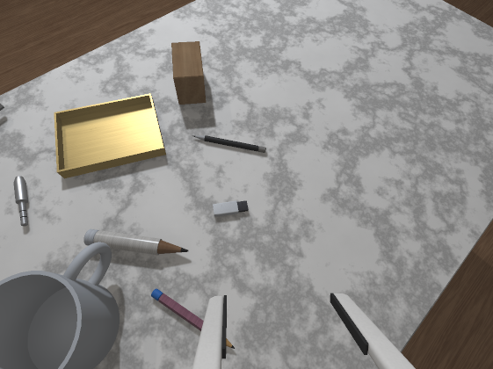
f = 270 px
Relative to the end effector, the pencil @ (181, 311) falls on the left.
To center the plug @ (21, 198) on the tool axis, the gripper moves 254 millimeters to the left and 4 millimeters up.
In the tool frame, the block @ (188, 72) is offset from the fingertips by 72 millimeters to the left, 155 millimeters up and 260 millimeters forward.
